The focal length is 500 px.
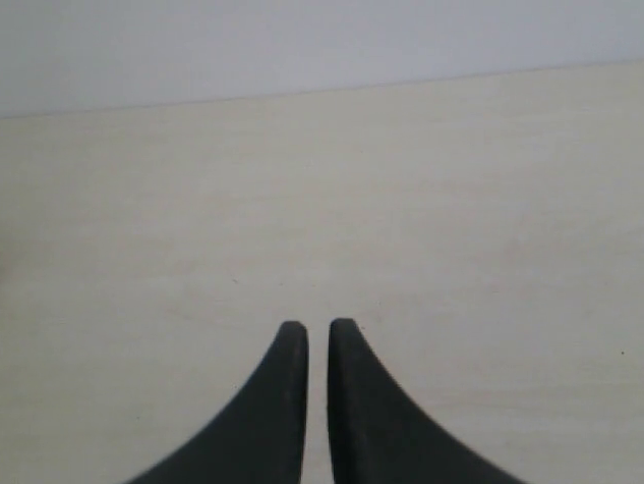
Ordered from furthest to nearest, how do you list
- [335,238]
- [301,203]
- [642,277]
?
[301,203] > [335,238] > [642,277]

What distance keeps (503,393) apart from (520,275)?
0.101 metres

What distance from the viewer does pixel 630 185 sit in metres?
0.429

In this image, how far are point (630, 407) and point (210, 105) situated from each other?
0.559 m

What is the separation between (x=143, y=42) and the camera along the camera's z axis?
0.618 metres

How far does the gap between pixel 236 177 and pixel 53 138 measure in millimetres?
283

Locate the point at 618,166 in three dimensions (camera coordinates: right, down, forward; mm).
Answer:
(264, -68, 452)

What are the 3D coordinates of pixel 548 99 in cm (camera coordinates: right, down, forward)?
(25.5, -16.0, 56.4)

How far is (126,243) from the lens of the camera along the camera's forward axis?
0.442 metres

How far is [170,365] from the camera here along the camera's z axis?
1.102 feet

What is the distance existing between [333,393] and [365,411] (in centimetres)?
2.2

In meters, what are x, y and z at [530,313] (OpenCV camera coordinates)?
(0.138, 0.047, 0.337)

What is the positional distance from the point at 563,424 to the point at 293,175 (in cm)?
31.7

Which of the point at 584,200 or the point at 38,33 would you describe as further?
the point at 38,33

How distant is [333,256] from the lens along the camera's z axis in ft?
1.312

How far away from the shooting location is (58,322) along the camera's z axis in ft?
1.236

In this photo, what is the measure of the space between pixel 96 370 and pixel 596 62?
64.1 cm

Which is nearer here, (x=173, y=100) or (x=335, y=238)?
(x=335, y=238)

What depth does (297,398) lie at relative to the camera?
0.083 metres

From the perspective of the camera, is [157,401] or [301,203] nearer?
[157,401]

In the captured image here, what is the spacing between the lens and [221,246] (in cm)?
42.5

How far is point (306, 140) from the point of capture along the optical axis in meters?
0.553

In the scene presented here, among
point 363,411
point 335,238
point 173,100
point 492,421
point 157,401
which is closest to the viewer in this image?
point 363,411
